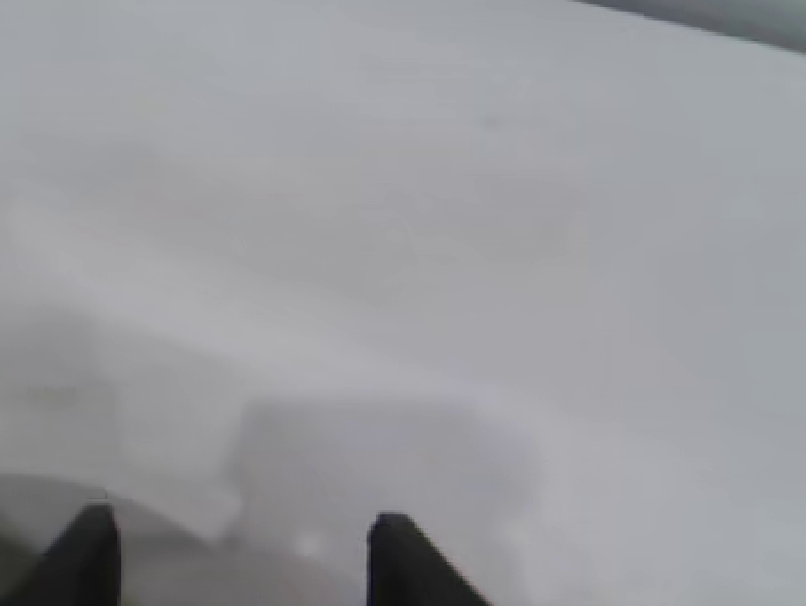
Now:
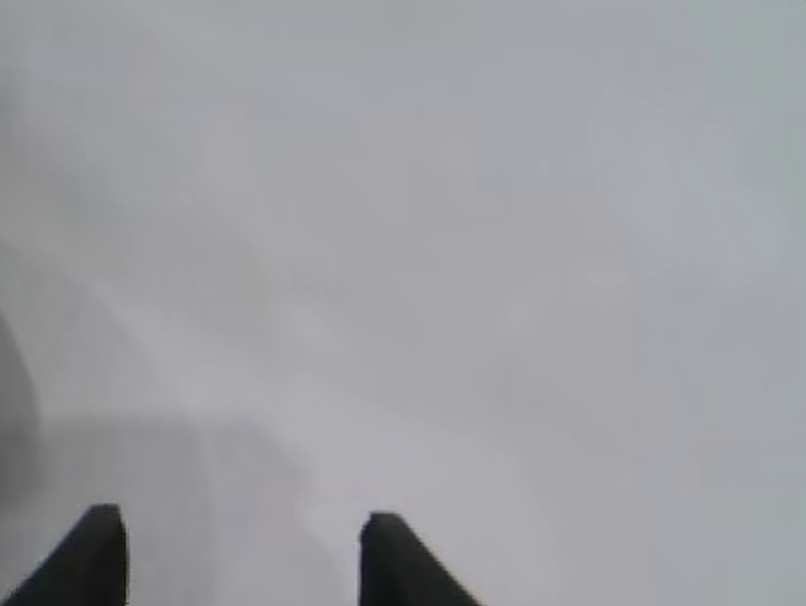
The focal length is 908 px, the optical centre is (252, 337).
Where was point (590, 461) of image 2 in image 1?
out of view
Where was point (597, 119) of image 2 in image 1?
out of view
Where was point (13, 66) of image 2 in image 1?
[100, 464]
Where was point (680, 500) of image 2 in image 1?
out of view
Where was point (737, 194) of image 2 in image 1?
out of view
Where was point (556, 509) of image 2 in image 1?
out of view
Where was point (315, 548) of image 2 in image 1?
out of view
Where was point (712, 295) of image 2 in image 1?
out of view
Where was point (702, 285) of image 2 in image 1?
out of view
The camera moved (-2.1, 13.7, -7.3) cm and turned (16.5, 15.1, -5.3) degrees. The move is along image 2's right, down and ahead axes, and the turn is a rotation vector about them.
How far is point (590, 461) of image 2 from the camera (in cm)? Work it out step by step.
Match in image 1: out of view, so can't triangulate
Depth ≈ 20.6 cm
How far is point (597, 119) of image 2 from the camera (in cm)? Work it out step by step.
Match in image 1: out of view, so can't triangulate
Depth ≈ 24.1 cm
